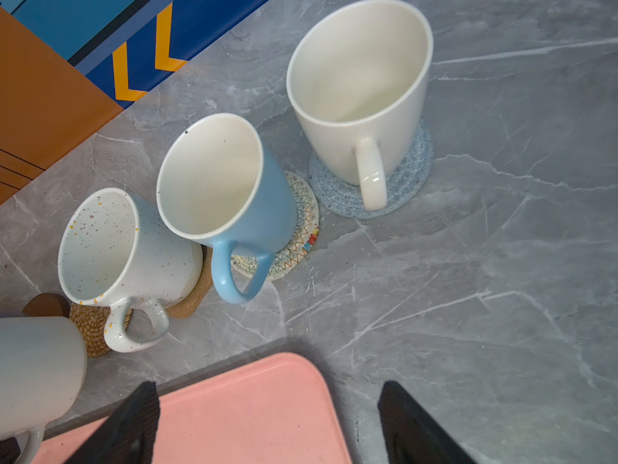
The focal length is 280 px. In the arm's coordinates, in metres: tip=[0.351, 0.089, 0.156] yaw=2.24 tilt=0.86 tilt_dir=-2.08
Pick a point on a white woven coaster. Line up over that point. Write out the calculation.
White woven coaster: pixel (301, 231)
Spot straight below the gripper: (343, 359)
Error right in the picture: about -0.028 m
Error up in the picture: about 0.103 m
Picture right, in the arm's axes = (cos(yaw), sin(yaw)) = (cos(2.24), sin(2.24)) = (-0.620, 0.784)
Picture up, in the arm's axes = (-sin(yaw), cos(yaw)) = (-0.784, -0.620)
Move = error right * picture right + error up * picture up = -0.028 * (-0.620, 0.784) + 0.103 * (-0.784, -0.620) = (-0.063, -0.086) m
Target = tip + move = (0.351, 0.089) + (-0.063, -0.086) = (0.288, 0.003) m
Distance to move = sqrt((-0.063)^2 + (-0.086)^2) = 0.107 m
Lined up already (within 0.02 m)? 0.107 >= 0.02, so no
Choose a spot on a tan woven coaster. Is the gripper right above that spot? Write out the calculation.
Tan woven coaster: pixel (91, 328)
Spot straight below the gripper: (343, 359)
Error right in the picture: about -0.297 m
Error up in the picture: about 0.026 m
Picture right, in the arm's axes = (cos(yaw), sin(yaw)) = (cos(2.24), sin(2.24)) = (-0.620, 0.784)
Picture up, in the arm's axes = (-sin(yaw), cos(yaw)) = (-0.784, -0.620)
Move = error right * picture right + error up * picture up = -0.297 * (-0.620, 0.784) + 0.026 * (-0.784, -0.620) = (0.164, -0.249) m
Target = tip + move = (0.351, 0.089) + (0.164, -0.249) = (0.515, -0.160) m
Distance to move = sqrt(0.164^2 + (-0.249)^2) = 0.298 m
Lined up (within 0.02 m)? 0.298 >= 0.02, so no
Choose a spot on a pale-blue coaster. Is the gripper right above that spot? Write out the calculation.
Pale-blue coaster: pixel (399, 182)
Spot straight below the gripper: (343, 359)
Error right in the picture: about 0.059 m
Error up in the picture: about 0.131 m
Picture right, in the arm's axes = (cos(yaw), sin(yaw)) = (cos(2.24), sin(2.24)) = (-0.620, 0.784)
Picture up, in the arm's axes = (-sin(yaw), cos(yaw)) = (-0.784, -0.620)
Move = error right * picture right + error up * picture up = 0.059 * (-0.620, 0.784) + 0.131 * (-0.784, -0.620) = (-0.139, -0.035) m
Target = tip + move = (0.351, 0.089) + (-0.139, -0.035) = (0.212, 0.054) m
Distance to move = sqrt((-0.139)^2 + (-0.035)^2) = 0.143 m
Lined up (within 0.02 m)? 0.143 >= 0.02, so no
